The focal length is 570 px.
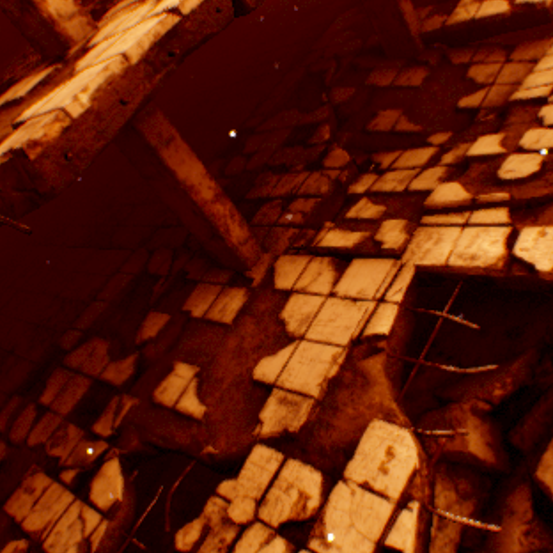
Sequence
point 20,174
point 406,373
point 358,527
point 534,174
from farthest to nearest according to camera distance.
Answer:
point 406,373, point 534,174, point 358,527, point 20,174

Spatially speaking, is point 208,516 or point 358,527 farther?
point 208,516

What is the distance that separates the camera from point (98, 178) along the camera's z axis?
43.1 feet

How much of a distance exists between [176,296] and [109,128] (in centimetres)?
430

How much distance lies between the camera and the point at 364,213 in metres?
6.58

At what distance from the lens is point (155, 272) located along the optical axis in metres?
8.32

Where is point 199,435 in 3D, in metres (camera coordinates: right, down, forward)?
(-0.75, 1.55, 5.60)

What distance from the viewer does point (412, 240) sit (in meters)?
5.85

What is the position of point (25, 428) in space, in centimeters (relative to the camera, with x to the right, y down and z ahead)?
(-317, 192, 729)

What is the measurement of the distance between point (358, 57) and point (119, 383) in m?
7.02

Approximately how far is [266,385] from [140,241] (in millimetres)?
4610

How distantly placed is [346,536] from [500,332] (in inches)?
155

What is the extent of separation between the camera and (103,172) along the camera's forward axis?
13198mm

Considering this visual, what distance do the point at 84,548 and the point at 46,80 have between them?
4270 mm

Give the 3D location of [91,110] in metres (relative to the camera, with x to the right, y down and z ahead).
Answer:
(-1.12, -1.01, 3.45)

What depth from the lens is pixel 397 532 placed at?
3847mm

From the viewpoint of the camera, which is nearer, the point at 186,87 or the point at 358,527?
the point at 358,527

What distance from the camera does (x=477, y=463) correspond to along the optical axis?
19.1 ft

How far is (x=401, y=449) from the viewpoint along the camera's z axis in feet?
13.9

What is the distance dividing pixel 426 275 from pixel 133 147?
133 inches

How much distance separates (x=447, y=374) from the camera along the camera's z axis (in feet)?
23.6

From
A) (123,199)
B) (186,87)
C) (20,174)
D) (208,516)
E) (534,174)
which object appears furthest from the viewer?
(186,87)
